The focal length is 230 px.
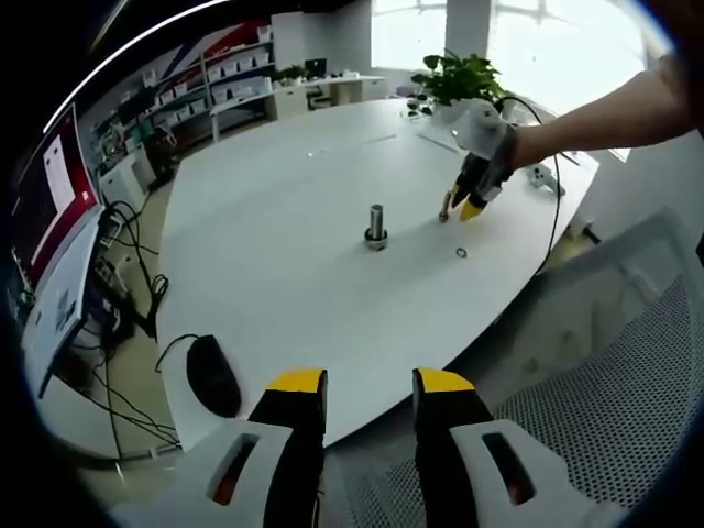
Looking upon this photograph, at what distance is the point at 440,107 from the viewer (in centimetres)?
76.9

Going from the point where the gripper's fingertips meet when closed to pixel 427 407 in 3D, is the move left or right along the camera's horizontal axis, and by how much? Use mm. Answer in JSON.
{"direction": "right", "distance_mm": 25}

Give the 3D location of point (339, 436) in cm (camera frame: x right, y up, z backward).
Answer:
(-2.7, -17.6, -19.6)

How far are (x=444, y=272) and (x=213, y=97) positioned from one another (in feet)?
18.138

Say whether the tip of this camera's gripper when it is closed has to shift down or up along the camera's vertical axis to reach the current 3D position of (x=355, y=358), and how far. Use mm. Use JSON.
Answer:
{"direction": "down", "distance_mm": 53}

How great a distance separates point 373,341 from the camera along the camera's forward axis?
26.5 cm

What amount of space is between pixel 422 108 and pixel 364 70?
12.656 feet

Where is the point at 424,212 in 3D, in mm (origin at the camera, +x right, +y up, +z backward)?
(108, 100, -411)

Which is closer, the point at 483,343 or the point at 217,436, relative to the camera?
the point at 217,436

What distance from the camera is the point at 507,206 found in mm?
434

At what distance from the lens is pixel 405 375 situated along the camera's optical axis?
0.238 m

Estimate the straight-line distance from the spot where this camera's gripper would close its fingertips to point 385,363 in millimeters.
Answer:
139

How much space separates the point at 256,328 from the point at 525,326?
37.5 cm

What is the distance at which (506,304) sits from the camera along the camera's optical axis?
28.7cm

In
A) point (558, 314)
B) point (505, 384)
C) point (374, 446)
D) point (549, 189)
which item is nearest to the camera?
point (374, 446)

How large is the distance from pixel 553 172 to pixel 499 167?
660 millimetres

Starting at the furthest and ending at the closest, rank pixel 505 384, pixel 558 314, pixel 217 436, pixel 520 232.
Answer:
pixel 520 232, pixel 558 314, pixel 505 384, pixel 217 436

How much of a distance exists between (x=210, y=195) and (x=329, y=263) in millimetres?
431

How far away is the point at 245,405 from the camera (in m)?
0.211

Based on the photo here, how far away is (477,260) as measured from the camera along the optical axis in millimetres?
339

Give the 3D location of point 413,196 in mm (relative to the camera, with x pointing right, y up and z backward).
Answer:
(96, 142, -445)

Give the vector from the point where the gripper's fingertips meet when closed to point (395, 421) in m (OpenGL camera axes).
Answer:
(0.035, -0.116, -0.086)

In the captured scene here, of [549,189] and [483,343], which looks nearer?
[483,343]

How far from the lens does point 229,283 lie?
1.051ft

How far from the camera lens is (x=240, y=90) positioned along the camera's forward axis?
327.7cm

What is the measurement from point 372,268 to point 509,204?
36.4cm
